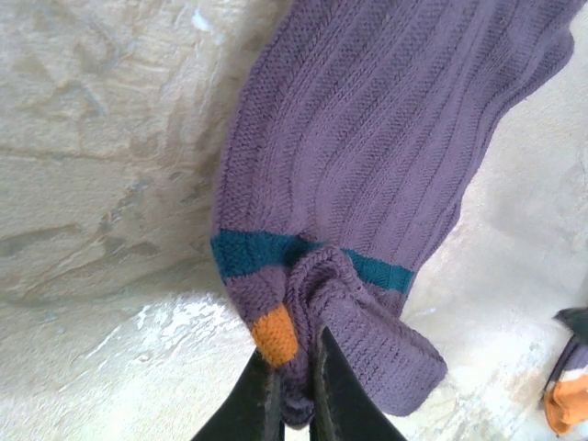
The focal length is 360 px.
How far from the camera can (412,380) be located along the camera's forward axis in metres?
0.121

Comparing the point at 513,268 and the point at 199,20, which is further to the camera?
the point at 513,268

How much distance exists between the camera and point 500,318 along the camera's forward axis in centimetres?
21.6

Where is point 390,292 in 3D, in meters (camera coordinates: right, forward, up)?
(0.039, 0.138, -0.029)

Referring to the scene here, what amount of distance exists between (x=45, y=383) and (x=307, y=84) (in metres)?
0.103

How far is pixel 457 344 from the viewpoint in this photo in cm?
20.0

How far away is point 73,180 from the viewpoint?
77mm

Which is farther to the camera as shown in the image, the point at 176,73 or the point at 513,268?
the point at 513,268

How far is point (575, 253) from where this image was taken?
0.781 ft

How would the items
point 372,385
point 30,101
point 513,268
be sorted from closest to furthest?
point 30,101 < point 372,385 < point 513,268

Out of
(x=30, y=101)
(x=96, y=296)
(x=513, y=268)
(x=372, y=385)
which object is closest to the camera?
(x=30, y=101)

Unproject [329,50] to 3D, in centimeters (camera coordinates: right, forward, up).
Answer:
(1.0, 9.4, 4.4)

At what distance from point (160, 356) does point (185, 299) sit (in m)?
0.020

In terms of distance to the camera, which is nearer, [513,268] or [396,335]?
[396,335]

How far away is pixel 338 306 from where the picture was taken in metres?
0.101

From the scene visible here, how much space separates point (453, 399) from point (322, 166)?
0.200 m

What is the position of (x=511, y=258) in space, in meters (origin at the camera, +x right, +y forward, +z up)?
(0.121, 0.194, -0.022)

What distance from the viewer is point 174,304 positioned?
0.101m

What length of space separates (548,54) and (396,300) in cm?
11.0

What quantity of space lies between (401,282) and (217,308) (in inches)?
2.94

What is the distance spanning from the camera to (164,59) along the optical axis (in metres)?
0.078

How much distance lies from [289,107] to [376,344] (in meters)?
0.075

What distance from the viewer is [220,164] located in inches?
3.53
